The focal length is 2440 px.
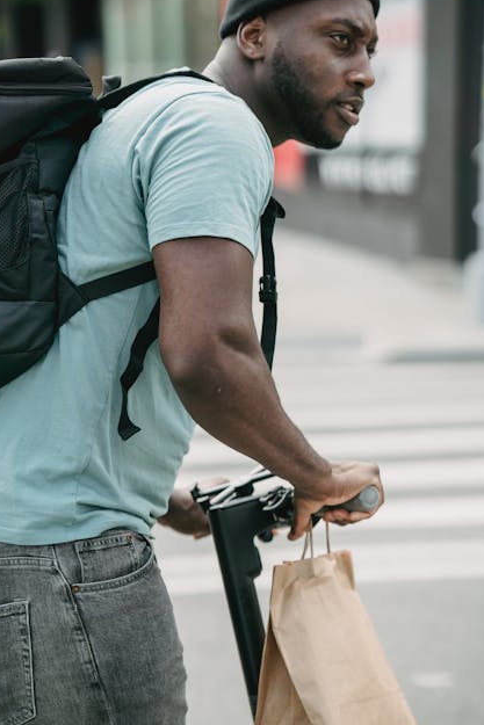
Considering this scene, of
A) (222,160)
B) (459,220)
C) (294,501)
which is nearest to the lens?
(222,160)

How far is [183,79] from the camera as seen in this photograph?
3600mm

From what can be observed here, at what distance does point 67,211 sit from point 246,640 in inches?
36.4

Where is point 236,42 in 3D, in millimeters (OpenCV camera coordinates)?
(-9, -517, 3940)

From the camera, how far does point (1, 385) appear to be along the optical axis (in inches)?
137

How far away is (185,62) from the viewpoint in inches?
1918

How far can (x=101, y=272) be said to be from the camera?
137 inches

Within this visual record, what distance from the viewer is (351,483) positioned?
3.90m

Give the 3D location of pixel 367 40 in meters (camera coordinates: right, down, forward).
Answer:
(0.20, -0.52, 3.91)

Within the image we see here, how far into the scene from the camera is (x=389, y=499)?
12.1 metres

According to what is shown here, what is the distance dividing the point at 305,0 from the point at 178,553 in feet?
23.0

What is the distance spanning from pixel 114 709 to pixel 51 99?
87 cm

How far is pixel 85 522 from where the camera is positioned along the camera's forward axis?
11.5ft

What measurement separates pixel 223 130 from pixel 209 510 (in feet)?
3.29

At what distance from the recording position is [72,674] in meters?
3.42

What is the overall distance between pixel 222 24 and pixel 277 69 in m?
0.25

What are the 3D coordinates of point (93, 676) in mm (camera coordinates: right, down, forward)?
(-208, 441, 3431)

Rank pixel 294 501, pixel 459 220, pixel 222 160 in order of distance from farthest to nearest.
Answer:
pixel 459 220, pixel 294 501, pixel 222 160

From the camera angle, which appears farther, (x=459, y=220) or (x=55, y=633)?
(x=459, y=220)

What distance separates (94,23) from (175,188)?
6531cm

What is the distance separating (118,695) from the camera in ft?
11.4

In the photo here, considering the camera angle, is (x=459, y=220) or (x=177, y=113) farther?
(x=459, y=220)

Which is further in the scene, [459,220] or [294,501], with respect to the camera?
[459,220]
